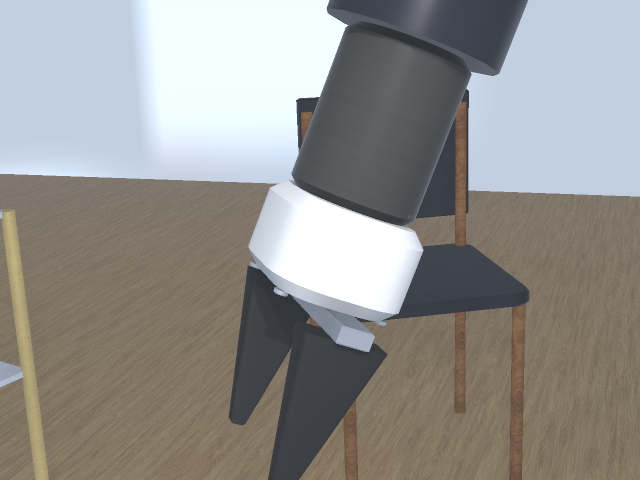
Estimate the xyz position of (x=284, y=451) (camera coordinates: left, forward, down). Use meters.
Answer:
(0.011, 0.306, 0.068)

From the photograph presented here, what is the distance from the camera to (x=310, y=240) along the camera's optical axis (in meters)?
0.301

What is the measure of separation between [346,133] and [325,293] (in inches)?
2.04

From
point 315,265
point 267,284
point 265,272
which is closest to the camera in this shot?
point 315,265

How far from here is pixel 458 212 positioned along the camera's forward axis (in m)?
2.369

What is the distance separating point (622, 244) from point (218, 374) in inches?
77.74

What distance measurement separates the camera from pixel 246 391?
1.198 ft

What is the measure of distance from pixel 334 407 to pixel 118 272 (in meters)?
3.643

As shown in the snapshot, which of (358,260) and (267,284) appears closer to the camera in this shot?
(358,260)

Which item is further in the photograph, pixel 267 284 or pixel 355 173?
pixel 267 284

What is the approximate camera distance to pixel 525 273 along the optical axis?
364.3cm

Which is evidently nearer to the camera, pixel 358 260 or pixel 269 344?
pixel 358 260

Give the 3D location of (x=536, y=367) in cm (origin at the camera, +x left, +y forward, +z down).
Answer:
(-63.3, 278.5, 37.3)

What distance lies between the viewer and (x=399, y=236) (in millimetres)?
309

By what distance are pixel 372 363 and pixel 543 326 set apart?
9.504ft

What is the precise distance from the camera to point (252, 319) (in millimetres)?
359

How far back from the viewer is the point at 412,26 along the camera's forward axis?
0.292 m

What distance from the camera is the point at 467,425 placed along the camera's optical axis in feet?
8.028

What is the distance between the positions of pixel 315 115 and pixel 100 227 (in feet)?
14.381

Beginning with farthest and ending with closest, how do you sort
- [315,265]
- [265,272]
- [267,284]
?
1. [267,284]
2. [265,272]
3. [315,265]

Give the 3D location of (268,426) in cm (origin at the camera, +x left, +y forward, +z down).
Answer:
(13.4, 248.3, 48.6)

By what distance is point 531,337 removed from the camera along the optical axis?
9.881 ft

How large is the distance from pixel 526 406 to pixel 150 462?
993 millimetres
